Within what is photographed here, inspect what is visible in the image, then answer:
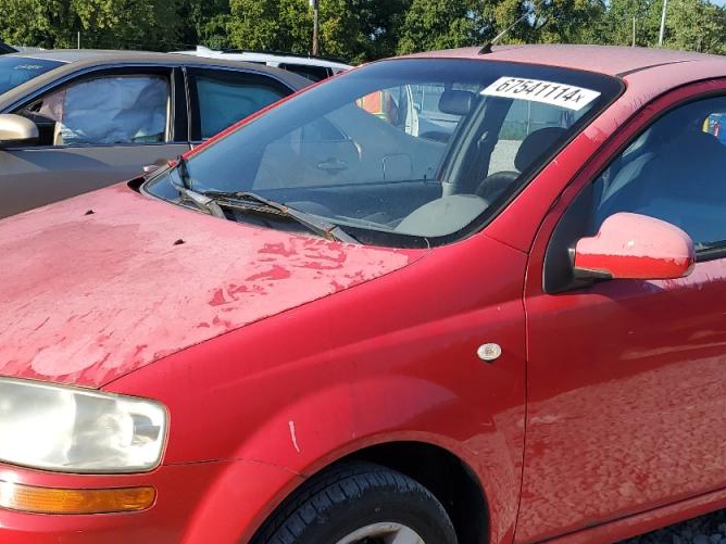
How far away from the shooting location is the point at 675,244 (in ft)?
8.57

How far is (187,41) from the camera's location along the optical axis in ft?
215

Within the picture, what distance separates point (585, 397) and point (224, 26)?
67.3 meters

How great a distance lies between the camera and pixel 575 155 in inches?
113

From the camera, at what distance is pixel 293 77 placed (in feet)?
22.7

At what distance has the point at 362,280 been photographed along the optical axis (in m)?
2.49

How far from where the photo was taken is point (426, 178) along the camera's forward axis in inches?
124

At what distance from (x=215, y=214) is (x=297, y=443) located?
1033 mm

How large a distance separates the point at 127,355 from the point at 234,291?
33 cm

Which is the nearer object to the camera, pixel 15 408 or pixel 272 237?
pixel 15 408

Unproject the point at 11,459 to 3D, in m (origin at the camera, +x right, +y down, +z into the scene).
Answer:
(-0.72, 0.39, 2.14)

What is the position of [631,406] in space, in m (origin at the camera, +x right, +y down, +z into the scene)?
(0.77, 0.38, 2.90)

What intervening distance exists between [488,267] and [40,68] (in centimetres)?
413

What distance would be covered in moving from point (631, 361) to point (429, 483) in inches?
26.7

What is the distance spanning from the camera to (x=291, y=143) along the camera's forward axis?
138 inches

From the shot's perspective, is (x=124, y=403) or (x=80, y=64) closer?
(x=124, y=403)

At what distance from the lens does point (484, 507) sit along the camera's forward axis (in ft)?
8.66

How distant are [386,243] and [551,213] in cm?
45

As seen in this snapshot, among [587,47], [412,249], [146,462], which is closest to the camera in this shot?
[146,462]

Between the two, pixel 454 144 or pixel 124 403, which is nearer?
pixel 124 403

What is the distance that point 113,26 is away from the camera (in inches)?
2029

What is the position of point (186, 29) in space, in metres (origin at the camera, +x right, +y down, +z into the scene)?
(-10.90, -14.94, 66.19)

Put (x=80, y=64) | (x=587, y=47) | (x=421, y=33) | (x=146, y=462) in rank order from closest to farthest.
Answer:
(x=146, y=462)
(x=587, y=47)
(x=80, y=64)
(x=421, y=33)
